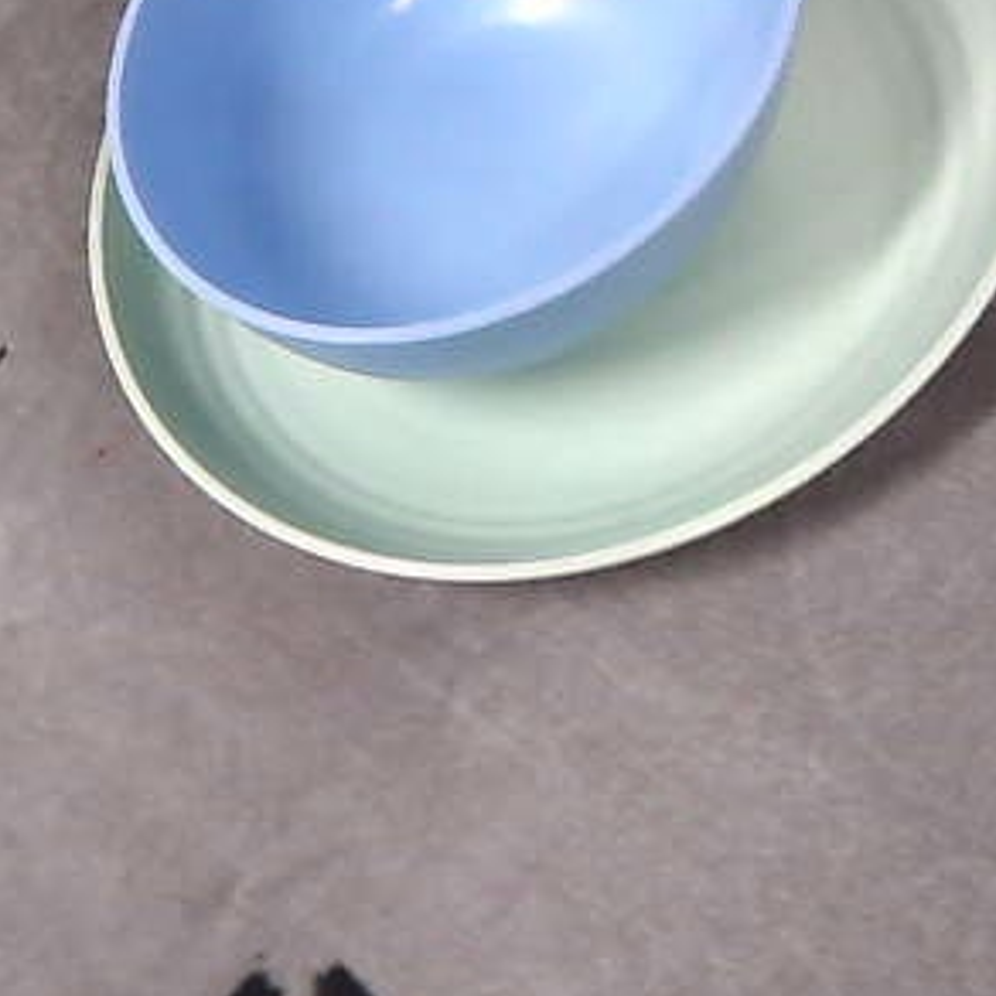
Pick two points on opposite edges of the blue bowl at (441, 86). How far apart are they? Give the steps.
True size ≈ 13.3 cm
Edge pixels: (110, 107), (769, 107)
Size in pixels = 769 − 110 = 659 px
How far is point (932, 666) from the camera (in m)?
0.28
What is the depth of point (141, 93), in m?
0.33
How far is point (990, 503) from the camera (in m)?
0.29
